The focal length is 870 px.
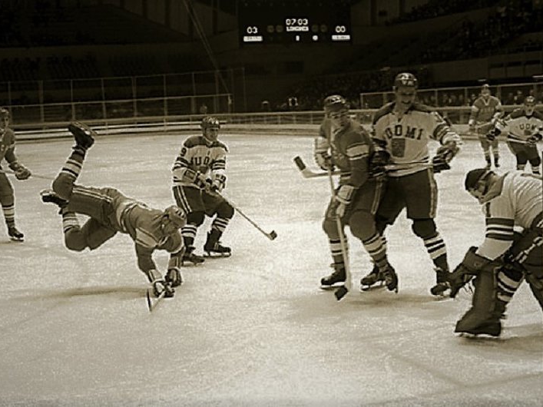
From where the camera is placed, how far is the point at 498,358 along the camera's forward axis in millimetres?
4604

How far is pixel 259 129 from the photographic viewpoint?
28452mm

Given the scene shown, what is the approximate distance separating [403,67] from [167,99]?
27.9 feet

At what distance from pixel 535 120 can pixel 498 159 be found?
2329 mm

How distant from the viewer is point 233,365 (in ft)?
15.2

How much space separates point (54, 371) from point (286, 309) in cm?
184

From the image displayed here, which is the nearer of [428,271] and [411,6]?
[428,271]

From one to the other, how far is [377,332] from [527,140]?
7674 mm

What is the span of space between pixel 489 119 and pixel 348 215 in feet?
34.0

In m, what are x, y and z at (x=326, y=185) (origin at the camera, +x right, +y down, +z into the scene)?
(0.85, -0.28, 13.29)

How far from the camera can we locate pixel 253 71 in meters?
34.2

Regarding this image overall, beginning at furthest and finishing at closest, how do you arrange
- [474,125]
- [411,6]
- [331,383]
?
[411,6] → [474,125] → [331,383]

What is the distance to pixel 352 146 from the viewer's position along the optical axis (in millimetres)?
6007

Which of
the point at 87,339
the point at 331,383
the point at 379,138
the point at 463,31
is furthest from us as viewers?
the point at 463,31

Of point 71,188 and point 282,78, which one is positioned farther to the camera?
point 282,78

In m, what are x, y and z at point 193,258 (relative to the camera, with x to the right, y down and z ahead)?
(-0.69, 0.49, 7.70)

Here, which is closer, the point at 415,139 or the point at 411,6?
the point at 415,139

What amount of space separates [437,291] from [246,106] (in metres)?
27.8

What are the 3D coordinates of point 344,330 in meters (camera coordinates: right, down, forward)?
(0.45, 0.78, 5.31)

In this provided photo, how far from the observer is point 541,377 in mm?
4249

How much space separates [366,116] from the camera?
76.0 ft

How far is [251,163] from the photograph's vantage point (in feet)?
57.3

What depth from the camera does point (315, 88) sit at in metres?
32.3
